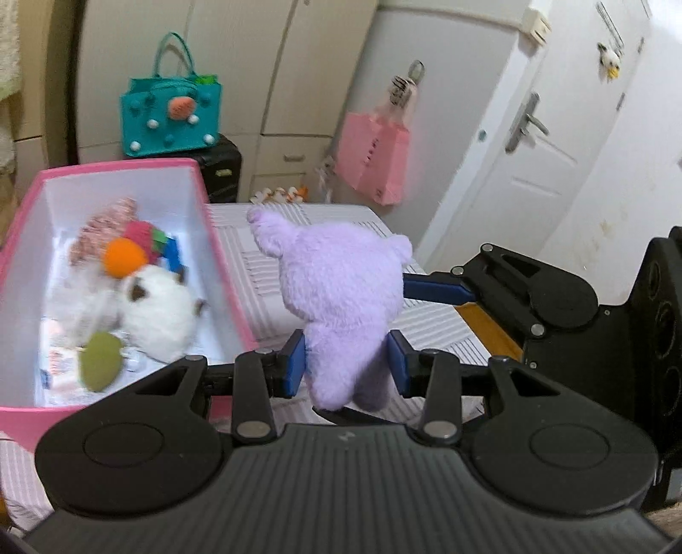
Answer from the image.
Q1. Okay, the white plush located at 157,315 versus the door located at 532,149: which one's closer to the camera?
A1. the white plush

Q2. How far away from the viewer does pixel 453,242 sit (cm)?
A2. around 111.6 centimeters

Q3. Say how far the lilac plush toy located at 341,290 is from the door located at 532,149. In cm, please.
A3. around 111.5 centimeters

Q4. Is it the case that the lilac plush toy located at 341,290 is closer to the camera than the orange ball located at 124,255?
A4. yes

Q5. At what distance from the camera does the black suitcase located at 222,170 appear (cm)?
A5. around 92.1 centimeters

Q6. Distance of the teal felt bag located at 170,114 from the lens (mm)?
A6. around 707 millimeters

